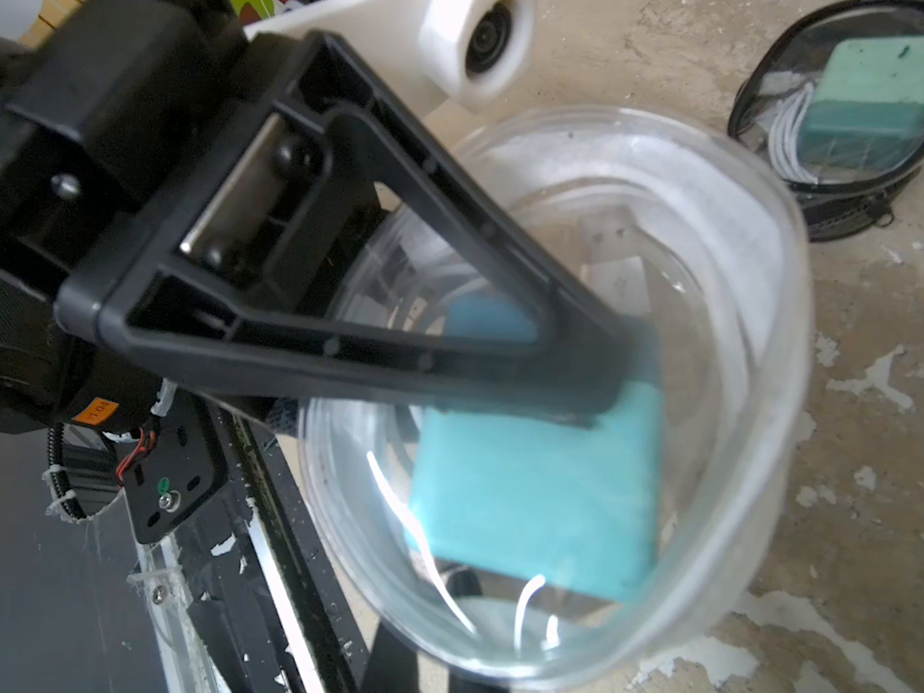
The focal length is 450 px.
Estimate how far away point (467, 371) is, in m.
0.075
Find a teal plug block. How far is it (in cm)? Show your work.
Pixel: (533, 496)
Edges: (419, 446), (660, 462)
Size in pixels = sqrt((660 - 419)^2 + (462 - 446)^2) = 242 px
Physical size ≈ 3.9 cm
Distance = focal length * physical size / size in pixels = 450 * 3.9 / 242 = 7.3 cm
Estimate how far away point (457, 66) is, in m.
0.128
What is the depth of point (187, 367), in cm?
7.3
